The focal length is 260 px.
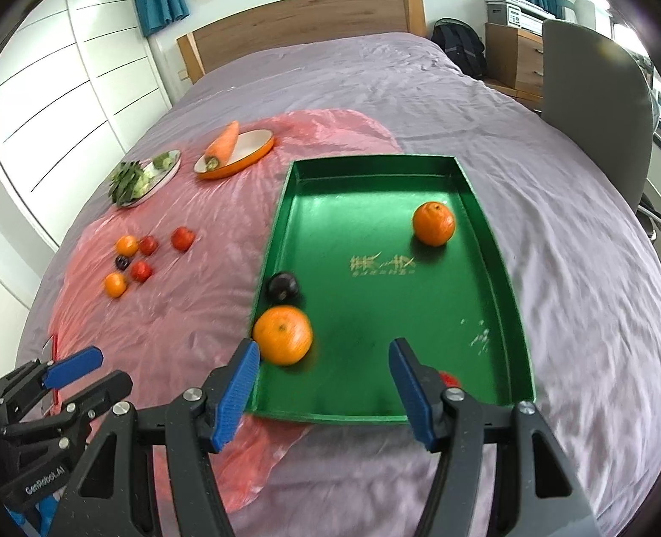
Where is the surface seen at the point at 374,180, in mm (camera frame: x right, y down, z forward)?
(57, -114, 323)

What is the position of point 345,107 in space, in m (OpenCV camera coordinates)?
(0.037, -0.374, 0.526)

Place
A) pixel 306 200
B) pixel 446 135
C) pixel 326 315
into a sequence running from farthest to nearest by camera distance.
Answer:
pixel 446 135 → pixel 306 200 → pixel 326 315

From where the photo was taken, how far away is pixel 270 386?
19.0 cm

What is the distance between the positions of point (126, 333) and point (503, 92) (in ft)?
5.906

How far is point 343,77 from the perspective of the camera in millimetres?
720

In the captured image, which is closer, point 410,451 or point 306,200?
point 410,451

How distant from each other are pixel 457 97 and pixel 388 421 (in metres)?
0.747

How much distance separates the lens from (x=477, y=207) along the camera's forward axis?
24.2 cm

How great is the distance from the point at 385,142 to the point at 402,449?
1.310 feet

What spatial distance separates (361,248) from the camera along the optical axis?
0.854 ft

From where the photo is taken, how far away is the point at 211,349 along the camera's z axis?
212mm

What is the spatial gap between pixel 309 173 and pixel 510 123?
47.5cm

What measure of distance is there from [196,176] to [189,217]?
0.503 ft

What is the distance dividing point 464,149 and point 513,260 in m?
0.228

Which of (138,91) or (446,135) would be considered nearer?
(446,135)

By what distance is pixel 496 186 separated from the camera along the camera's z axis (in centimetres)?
28.9

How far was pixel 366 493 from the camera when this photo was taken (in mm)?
130

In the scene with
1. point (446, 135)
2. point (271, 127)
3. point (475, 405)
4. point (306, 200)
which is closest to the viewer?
point (475, 405)

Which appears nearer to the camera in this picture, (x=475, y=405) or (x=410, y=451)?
(x=475, y=405)

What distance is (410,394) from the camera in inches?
3.30

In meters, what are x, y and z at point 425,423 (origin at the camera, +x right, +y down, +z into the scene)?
(0.030, 0.047, 0.066)

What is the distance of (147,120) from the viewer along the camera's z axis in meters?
1.175
